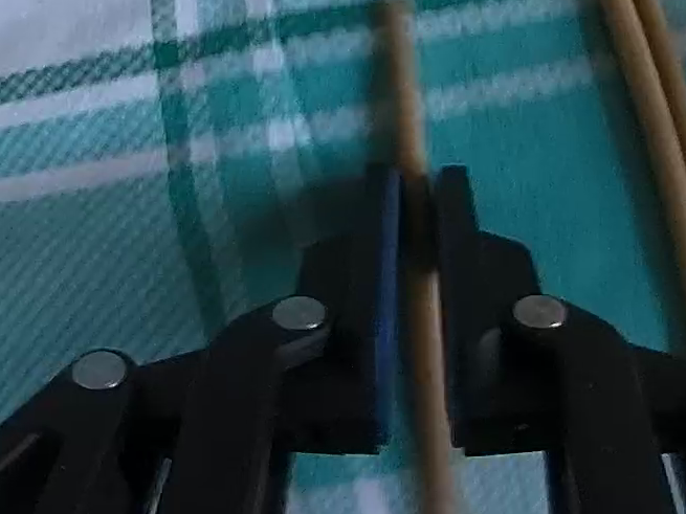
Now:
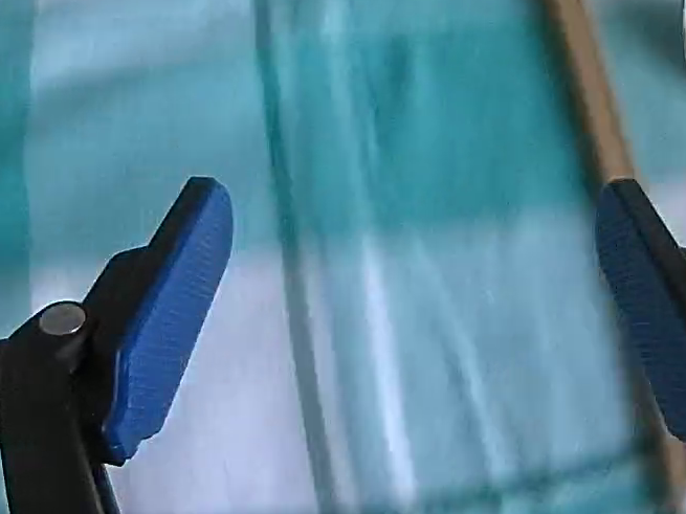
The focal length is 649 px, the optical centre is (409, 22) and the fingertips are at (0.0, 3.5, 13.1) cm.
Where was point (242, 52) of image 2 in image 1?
[151, 176]
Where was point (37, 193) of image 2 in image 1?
out of view
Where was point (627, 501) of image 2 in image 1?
out of view
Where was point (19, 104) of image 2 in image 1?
out of view
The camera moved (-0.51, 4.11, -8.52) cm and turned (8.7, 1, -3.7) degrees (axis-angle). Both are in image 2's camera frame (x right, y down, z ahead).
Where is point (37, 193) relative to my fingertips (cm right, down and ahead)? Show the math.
Match in image 1: out of view, so can't triangulate
Depth by eye ≈ 16.9 cm
Right of the camera ≈ -11.3 cm
Down from the camera ≈ 5.2 cm
Offset = (right, down, depth) - fingertips = (-11.3, 5.2, 16.9) - (0.0, 3.5, 13.1) = (-11.3, 1.7, 3.8) cm
If I closed now, would that point be between the fingertips? no
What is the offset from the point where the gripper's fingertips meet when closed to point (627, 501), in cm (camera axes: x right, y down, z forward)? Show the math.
Match in image 1: out of view, so can't triangulate
Depth by eye ≈ 14.1 cm
Right of the camera ≈ 6.3 cm
Down from the camera ≈ 13.8 cm
Offset = (right, down, depth) - fingertips = (6.3, 13.8, 14.1) - (0.0, 3.5, 13.1) = (6.3, 10.3, 1.0) cm
If I closed now, would that point be between the fingertips? no
